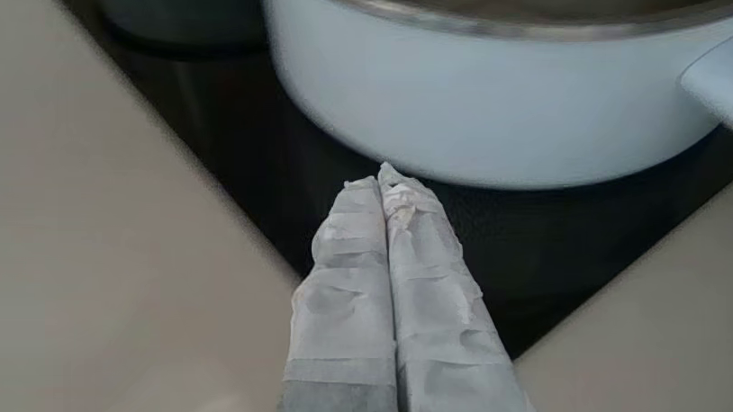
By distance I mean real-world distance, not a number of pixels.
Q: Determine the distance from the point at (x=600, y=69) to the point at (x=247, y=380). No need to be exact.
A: 0.21 m
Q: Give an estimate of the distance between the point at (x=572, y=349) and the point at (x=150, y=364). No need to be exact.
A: 0.19 m
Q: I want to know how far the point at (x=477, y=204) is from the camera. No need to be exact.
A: 0.32 m
